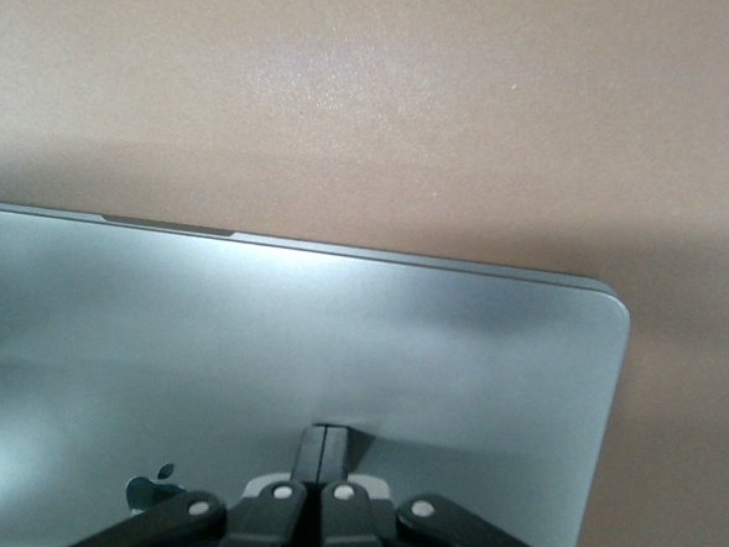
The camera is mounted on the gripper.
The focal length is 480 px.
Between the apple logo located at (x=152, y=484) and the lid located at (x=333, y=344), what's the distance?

My estimate is 9.9 cm.

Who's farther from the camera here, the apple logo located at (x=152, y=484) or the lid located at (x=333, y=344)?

The farther one is the apple logo.

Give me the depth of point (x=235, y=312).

Maybe 17.0 cm.

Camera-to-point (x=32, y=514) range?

The camera is 20.7 cm from point (x=32, y=514).

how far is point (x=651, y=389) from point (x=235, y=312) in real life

~14.0 cm

